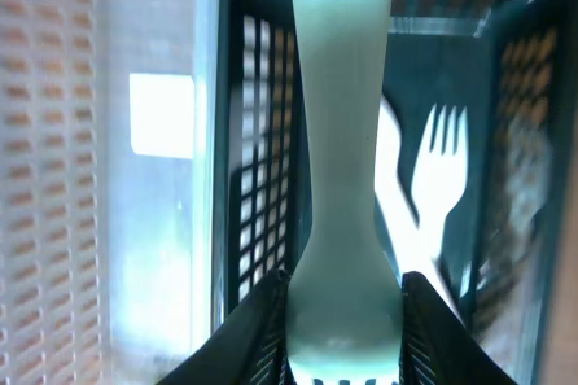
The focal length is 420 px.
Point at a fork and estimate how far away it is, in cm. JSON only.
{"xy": [439, 176], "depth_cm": 23.1}
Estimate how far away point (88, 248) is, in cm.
25.7
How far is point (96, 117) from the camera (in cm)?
25.3
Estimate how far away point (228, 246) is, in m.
0.165
